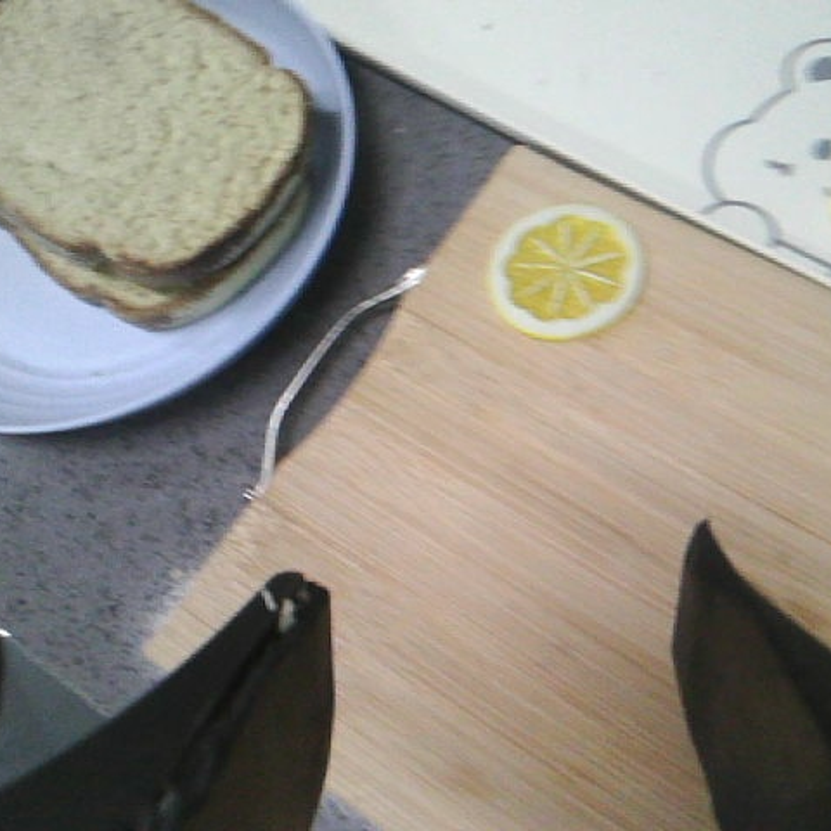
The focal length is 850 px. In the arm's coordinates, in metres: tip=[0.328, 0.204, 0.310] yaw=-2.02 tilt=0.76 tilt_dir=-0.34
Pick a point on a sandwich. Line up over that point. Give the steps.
Sandwich: at (127, 134)
Spot straight below the gripper: (556, 703)
Gap right in the picture ≈ -0.149 m
Gap up in the picture ≈ 0.201 m
Picture right, in the arm's axes = (cos(yaw), sin(yaw)) = (cos(-2.02), sin(-2.02)) = (-0.434, -0.901)
Picture up, in the arm's axes = (-sin(yaw), cos(yaw)) = (0.901, -0.434)
Move = gap right * picture right + gap up * picture up = -0.149 * (-0.434, -0.901) + 0.201 * (0.901, -0.434) = (0.246, 0.047) m
Target = tip + move = (0.328, 0.204) + (0.246, 0.047) = (0.574, 0.251) m
Distance to move = sqrt(0.246^2 + 0.047^2) = 0.250 m
Lined up before the move (within 0.02 m)? 0.250 >= 0.02, so no
